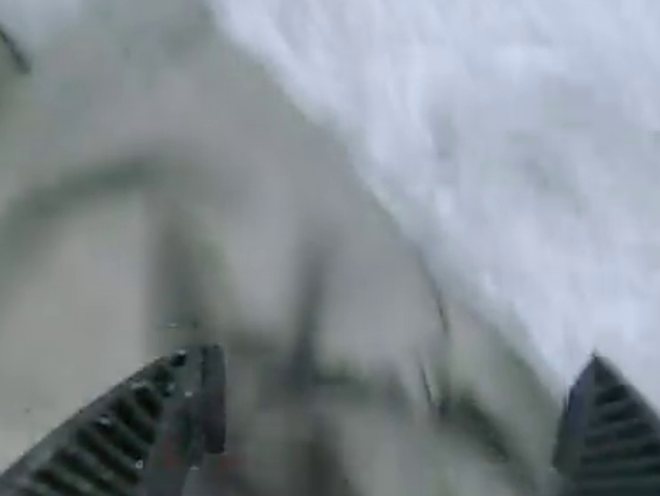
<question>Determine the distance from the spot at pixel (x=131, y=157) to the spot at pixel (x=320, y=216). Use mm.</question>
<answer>Roughly 42 mm.</answer>
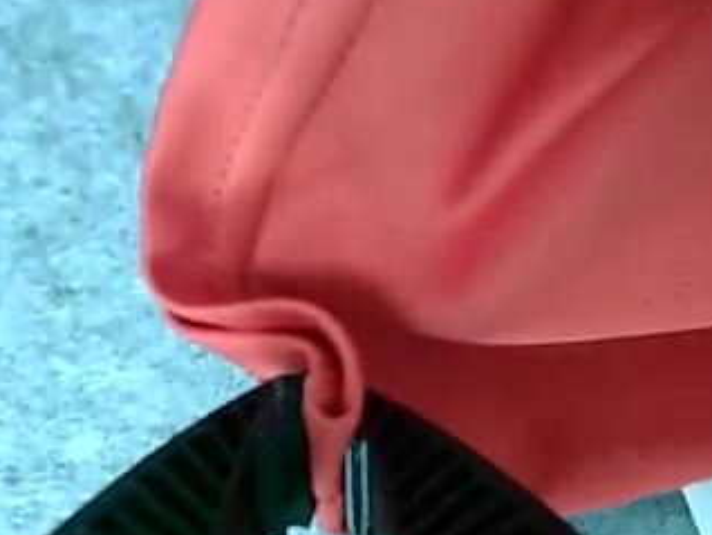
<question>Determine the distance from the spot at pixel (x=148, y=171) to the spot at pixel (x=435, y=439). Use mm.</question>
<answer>Roughly 46 mm.</answer>
